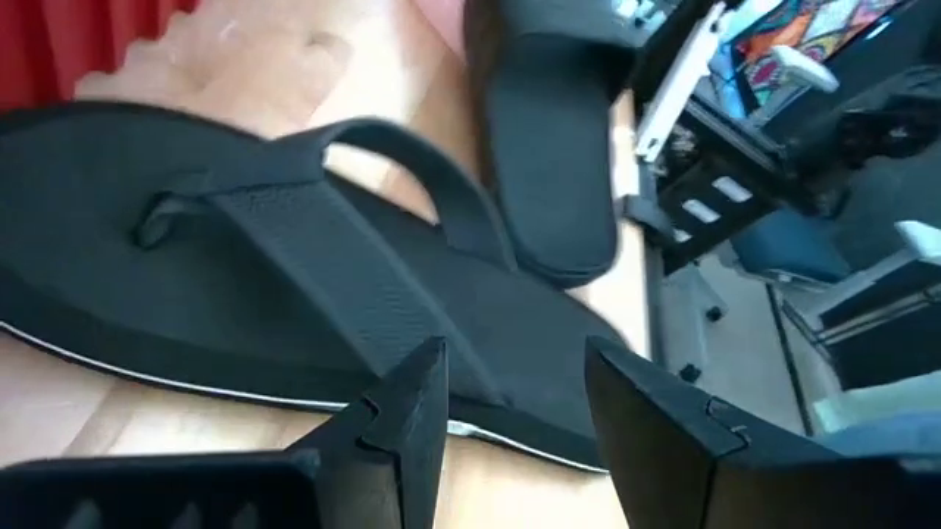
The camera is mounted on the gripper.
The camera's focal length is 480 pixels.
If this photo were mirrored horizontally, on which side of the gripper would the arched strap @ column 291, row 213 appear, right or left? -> Right
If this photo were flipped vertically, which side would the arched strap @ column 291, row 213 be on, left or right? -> Left
